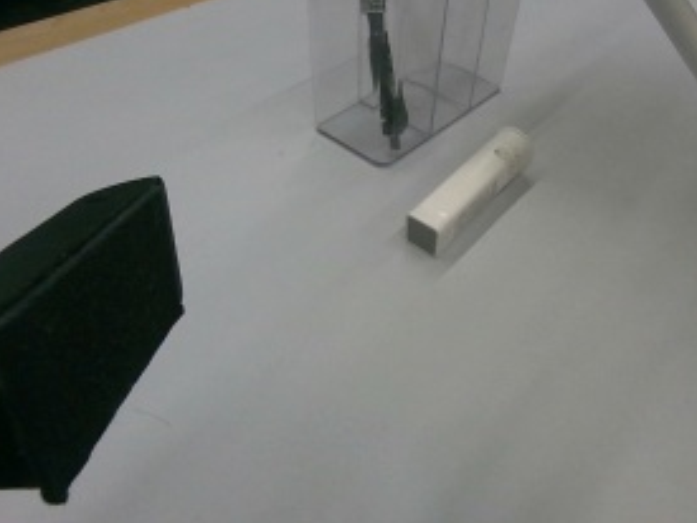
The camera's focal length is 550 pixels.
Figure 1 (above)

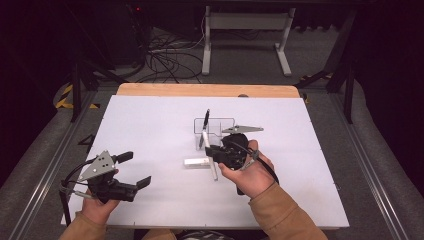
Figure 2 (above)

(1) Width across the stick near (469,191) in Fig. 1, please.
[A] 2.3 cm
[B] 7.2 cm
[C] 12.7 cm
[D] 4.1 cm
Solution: [A] 2.3 cm
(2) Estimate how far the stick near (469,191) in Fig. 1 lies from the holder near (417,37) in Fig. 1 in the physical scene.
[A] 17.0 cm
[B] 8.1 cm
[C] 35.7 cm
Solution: [B] 8.1 cm
